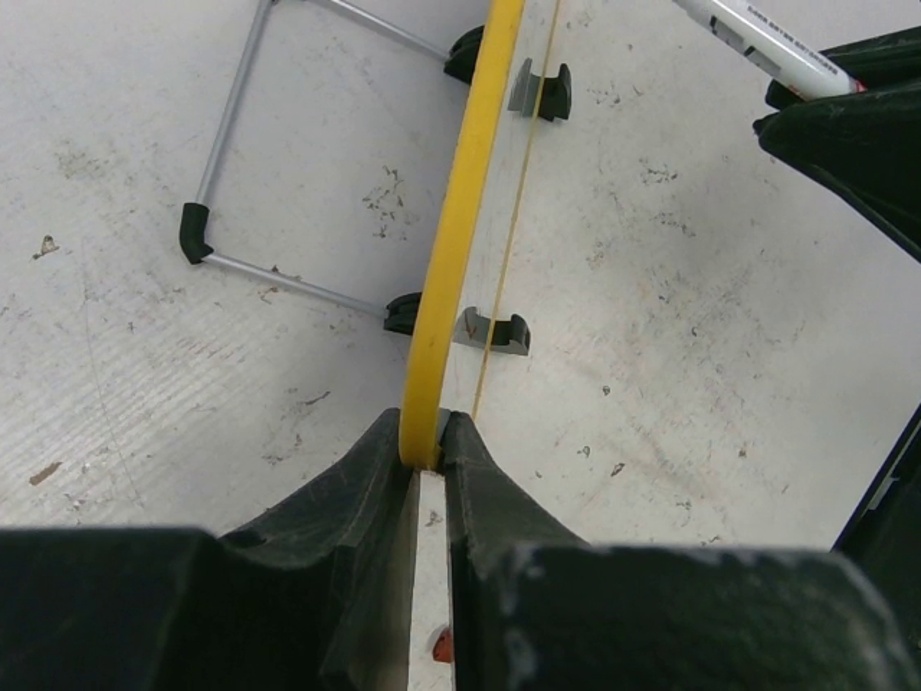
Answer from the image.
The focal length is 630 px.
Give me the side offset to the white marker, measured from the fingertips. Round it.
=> Right: 3 inches.
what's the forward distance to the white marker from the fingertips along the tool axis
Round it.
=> ~3 inches.
